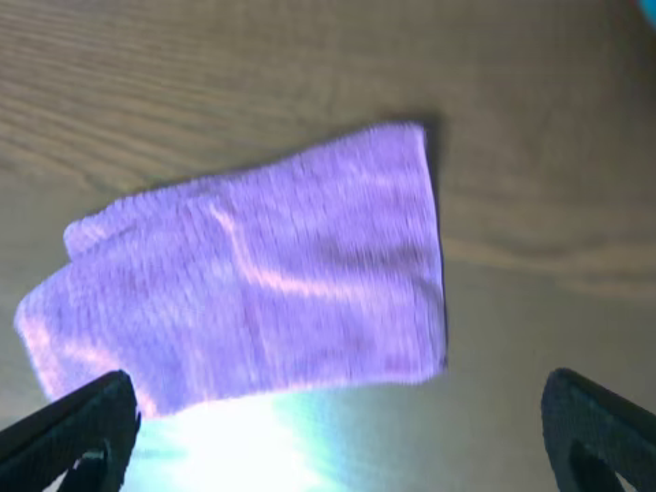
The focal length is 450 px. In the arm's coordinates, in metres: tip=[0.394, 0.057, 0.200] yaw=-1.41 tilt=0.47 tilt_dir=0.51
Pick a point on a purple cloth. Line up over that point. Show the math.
Purple cloth: at (249, 282)
Going straight down, the gripper lands at: (385, 301)
Offset right in the picture ≈ -0.096 m
Offset up in the picture ≈ 0.009 m
Picture right, in the arm's axes = (cos(yaw), sin(yaw)) = (cos(-1.41), sin(-1.41)) = (0.160, -0.987)
Picture up, in the arm's axes = (-sin(yaw), cos(yaw)) = (0.987, 0.160)
Move = offset right × picture right + offset up × picture up = -0.096 × (0.160, -0.987) + 0.009 × (0.987, 0.160) = (-0.006, 0.096) m
Target = tip + move = (0.394, 0.057) + (-0.006, 0.096) = (0.388, 0.153) m
Length of the move = √((-0.006)² + 0.096²) = 0.096 m
Lined up to begin with (within 0.02 m)? 0.096 ≥ 0.02, so no
